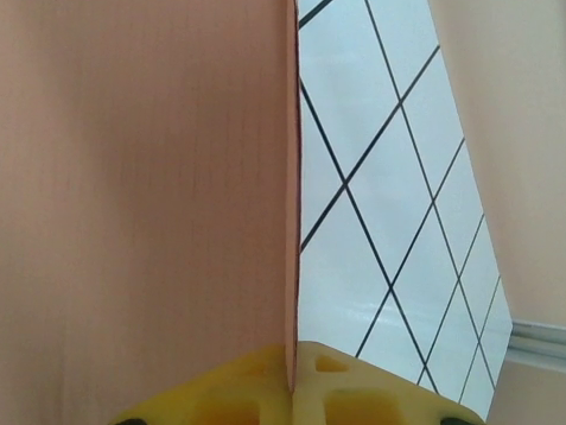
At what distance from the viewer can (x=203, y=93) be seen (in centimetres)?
13.6

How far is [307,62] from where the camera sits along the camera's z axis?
27.1cm

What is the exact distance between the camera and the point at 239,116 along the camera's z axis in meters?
0.13

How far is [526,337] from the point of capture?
642 millimetres

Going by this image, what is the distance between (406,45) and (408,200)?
0.399ft

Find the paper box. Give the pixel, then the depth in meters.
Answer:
(114,203), 0.144 meters

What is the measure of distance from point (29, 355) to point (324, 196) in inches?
7.18

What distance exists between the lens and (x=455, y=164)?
44.9 cm

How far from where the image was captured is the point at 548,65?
41.1 centimetres

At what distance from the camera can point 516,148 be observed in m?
0.48

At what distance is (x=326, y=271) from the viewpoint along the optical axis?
291 mm

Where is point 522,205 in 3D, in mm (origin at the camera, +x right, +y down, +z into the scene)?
(267, -7, 520)

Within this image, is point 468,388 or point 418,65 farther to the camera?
point 468,388

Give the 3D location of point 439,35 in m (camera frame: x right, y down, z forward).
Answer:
(0.140, -0.159, 0.413)

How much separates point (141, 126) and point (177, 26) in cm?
3.2

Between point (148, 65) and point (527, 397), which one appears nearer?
point (148, 65)

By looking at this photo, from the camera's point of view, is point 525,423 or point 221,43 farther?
point 525,423

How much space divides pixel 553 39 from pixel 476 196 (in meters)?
0.17
